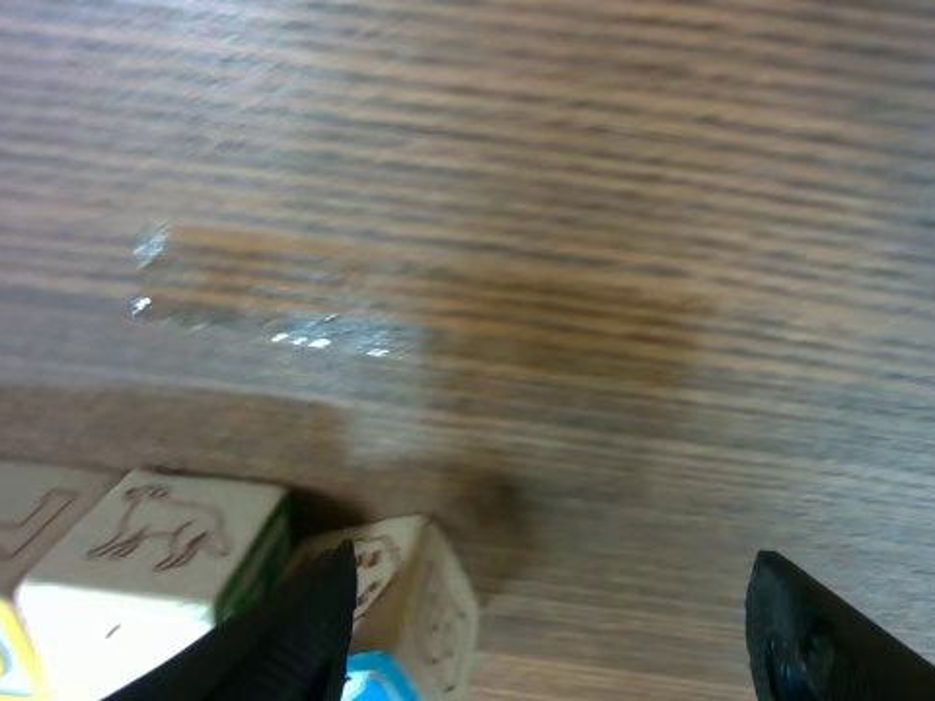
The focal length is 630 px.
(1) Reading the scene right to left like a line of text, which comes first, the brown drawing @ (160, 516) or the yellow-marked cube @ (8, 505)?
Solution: The brown drawing.
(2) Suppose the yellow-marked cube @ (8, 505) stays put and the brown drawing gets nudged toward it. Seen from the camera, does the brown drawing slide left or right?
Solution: Left.
